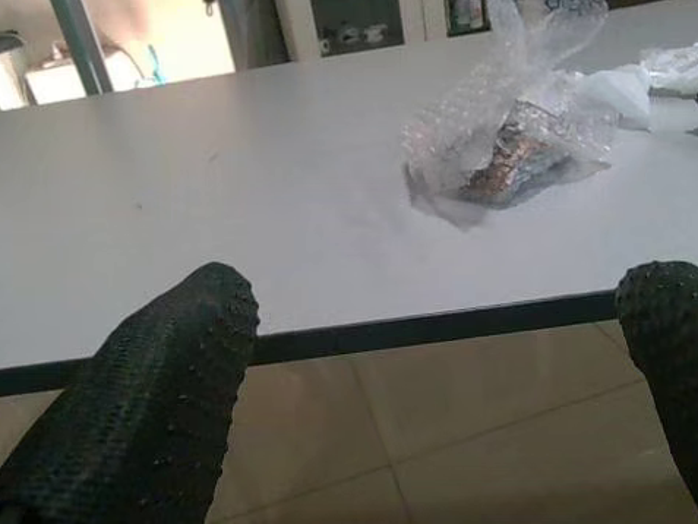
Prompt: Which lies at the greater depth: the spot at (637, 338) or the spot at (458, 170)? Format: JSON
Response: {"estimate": "spot at (458, 170)"}

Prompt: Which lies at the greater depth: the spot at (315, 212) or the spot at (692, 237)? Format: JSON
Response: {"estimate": "spot at (315, 212)"}

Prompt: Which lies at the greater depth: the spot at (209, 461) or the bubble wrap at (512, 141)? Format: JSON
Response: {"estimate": "bubble wrap at (512, 141)"}

